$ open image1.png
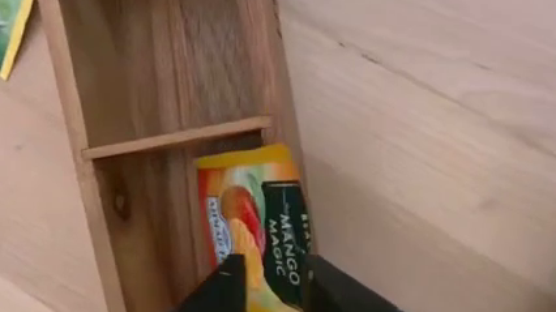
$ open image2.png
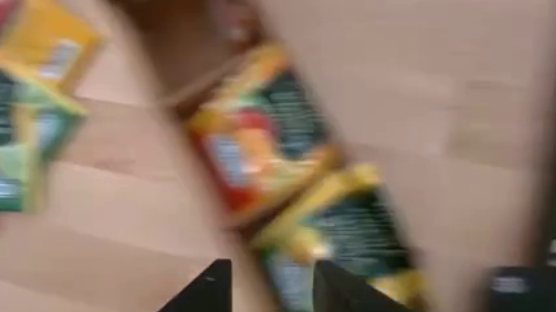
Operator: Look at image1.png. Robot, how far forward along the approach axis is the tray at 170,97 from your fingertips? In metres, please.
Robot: around 0.100 m
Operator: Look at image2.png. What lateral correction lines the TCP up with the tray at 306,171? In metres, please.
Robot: 0.023 m right
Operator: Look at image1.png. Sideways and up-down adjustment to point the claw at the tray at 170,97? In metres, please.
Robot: 0.042 m left / 0.035 m up
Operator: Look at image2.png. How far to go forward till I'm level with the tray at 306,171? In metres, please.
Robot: around 0.111 m
